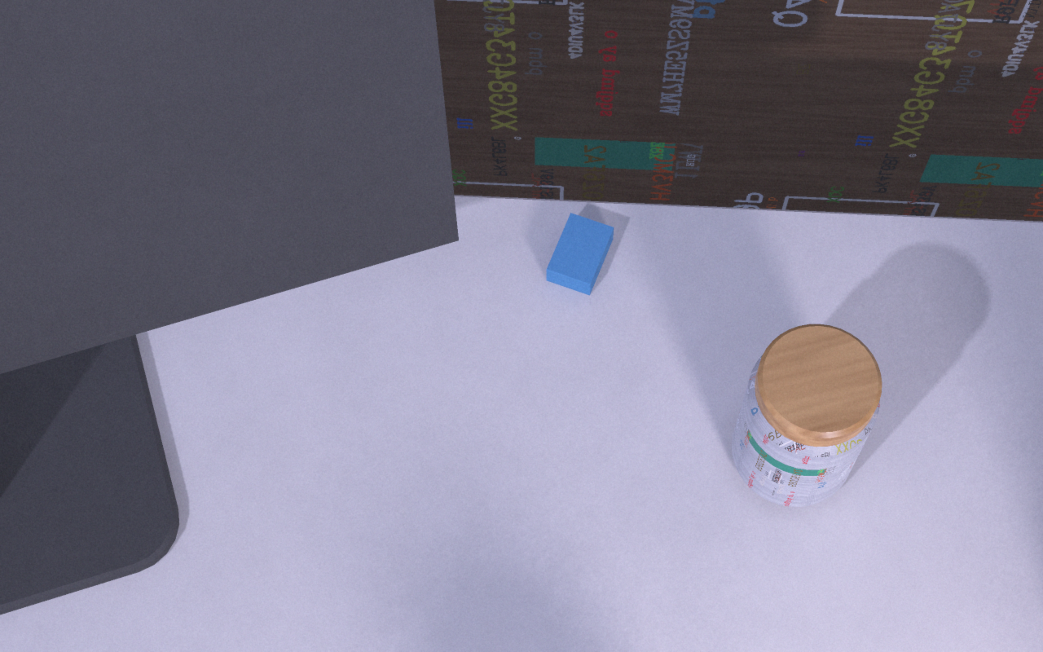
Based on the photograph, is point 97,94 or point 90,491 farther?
point 90,491

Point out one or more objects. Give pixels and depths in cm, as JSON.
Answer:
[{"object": "block", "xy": [579, 253], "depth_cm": 84.5}]

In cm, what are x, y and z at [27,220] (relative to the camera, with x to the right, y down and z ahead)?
(-19.5, -4.2, 63.7)

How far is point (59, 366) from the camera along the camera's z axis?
827 millimetres

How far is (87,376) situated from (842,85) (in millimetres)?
717

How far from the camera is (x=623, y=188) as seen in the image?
1.48 meters

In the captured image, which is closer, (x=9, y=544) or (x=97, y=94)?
(x=97, y=94)

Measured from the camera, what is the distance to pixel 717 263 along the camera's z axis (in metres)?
0.86

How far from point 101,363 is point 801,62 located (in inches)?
26.44

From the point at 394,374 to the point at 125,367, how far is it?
0.14 meters

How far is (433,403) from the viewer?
0.83m

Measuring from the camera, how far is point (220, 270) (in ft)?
2.36

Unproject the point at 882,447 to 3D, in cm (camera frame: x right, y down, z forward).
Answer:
(18.2, 6.1, 81.3)

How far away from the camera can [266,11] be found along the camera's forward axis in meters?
0.57

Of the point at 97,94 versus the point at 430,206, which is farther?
the point at 430,206

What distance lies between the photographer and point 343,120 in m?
0.65

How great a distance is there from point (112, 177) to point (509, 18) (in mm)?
666

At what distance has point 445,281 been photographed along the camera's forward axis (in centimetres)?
85.5
